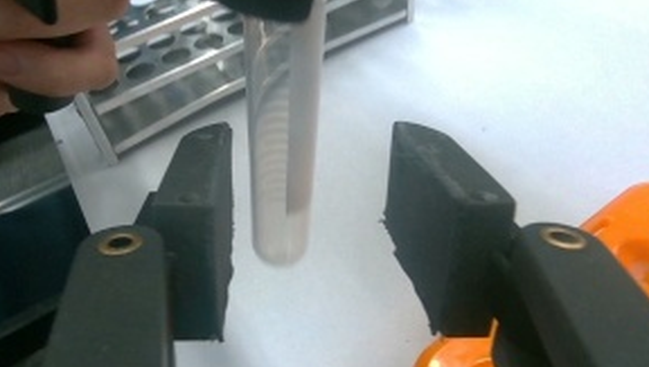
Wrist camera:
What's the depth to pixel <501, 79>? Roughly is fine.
roughly 12 inches
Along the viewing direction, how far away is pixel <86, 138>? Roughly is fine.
roughly 12 inches
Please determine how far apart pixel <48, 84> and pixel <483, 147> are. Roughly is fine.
roughly 8 inches
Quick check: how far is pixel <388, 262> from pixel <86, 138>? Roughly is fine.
roughly 8 inches
